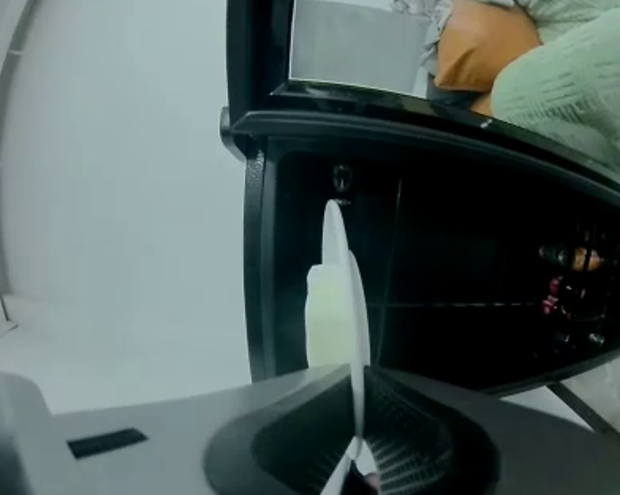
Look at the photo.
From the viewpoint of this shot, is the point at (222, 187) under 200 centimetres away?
yes

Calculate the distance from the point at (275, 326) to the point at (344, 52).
28.4 centimetres

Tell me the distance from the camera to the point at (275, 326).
28.3 centimetres

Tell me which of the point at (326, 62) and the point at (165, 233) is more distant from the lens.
the point at (165, 233)

